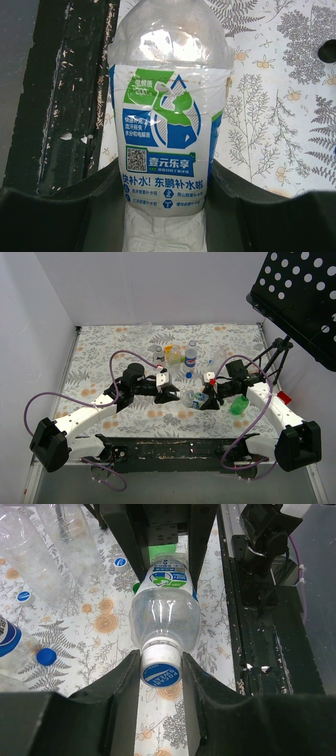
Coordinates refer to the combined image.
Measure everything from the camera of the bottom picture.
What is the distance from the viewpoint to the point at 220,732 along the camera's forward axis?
0.06m

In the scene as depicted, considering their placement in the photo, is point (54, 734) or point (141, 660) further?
point (141, 660)

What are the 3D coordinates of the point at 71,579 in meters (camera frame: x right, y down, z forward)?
(-0.203, -0.115, 0.449)

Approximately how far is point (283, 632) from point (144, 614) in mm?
319

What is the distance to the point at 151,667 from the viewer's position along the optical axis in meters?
0.13

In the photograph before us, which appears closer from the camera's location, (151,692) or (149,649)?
(149,649)

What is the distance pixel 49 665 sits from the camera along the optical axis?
14.19 inches

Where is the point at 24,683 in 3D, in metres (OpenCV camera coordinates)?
(-0.236, 0.087, 0.344)

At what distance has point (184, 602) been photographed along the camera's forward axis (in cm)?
16.5

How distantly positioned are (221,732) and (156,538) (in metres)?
0.22

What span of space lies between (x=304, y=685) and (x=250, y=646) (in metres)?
0.10

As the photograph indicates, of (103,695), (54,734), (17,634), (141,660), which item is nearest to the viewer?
(54,734)

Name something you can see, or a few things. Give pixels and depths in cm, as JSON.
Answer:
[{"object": "bottle cap", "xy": [161, 673], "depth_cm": 13.7}]

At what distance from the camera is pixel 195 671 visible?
0.10m

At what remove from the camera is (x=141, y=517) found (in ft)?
0.64

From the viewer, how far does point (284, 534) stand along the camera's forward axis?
32.5 centimetres

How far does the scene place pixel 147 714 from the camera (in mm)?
320

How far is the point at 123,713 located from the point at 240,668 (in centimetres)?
31.7
